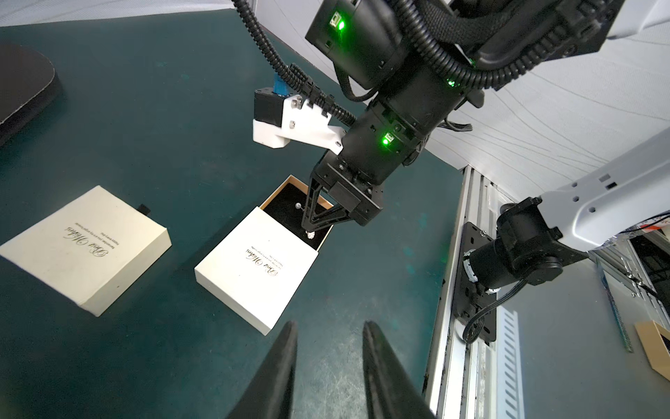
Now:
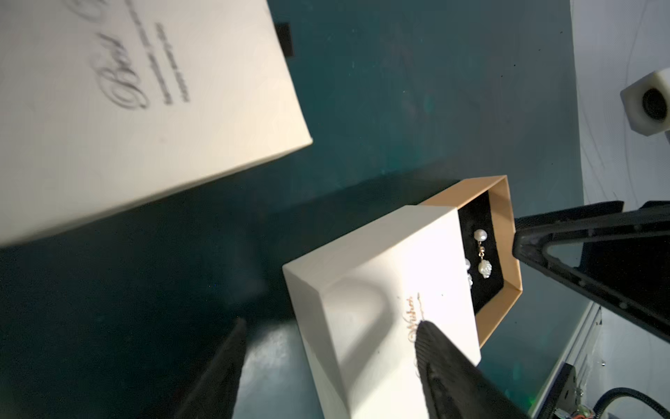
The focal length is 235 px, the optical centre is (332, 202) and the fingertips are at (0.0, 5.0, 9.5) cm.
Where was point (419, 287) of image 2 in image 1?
[251, 243]
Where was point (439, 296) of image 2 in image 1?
[267, 242]
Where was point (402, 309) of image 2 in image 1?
[245, 255]
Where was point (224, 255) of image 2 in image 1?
[166, 289]
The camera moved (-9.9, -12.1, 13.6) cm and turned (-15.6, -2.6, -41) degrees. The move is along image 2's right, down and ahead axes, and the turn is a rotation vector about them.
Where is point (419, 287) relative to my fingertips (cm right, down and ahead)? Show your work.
Match in image 1: (251, 243)
Lens distortion: small
With the camera's turn undone = (251, 243) rotated by (15.6, 2.6, 41) degrees = (275, 124)
Disparity in y = 124 - 287 = -163 px
Pixels from centre = 124 - 202 = -78 px
Depth = (focal length * move down - pixels from centre * move ahead) / disparity = (235 * (-12.1) - (-78) * 13.6) / (-163) = (-2843.5 - (-1060.8)) / (-163) = -1782.7 / (-163) = 10.9 cm
Right of the camera ≈ 4.1 cm
Down from the camera ≈ 3.7 cm
Offset = (right, down, depth) - fingertips = (4.1, 3.7, 10.9) - (0.0, 5.0, 9.5) = (4.1, -1.3, 1.4) cm
Would the fingertips close on that exact spot? no
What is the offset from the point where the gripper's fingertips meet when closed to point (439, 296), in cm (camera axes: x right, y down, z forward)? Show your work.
Match in image 1: (267, 242)
Lens distortion: small
With the camera's turn undone = (267, 242) rotated by (15.6, 2.6, 41) degrees = (288, 134)
Disparity in y = 134 - 296 = -162 px
Pixels from centre = 134 - 202 = -68 px
Depth = (focal length * move down - pixels from centre * move ahead) / disparity = (235 * (-12.1) - (-68) * 13.6) / (-162) = (-2843.5 - (-924.8)) / (-162) = -1918.7 / (-162) = 11.8 cm
Right of the camera ≈ 5.4 cm
Down from the camera ≈ 4.5 cm
Offset = (right, down, depth) - fingertips = (5.4, 4.5, 11.8) - (0.0, 5.0, 9.5) = (5.4, -0.5, 2.3) cm
Would the fingertips close on that exact spot? no
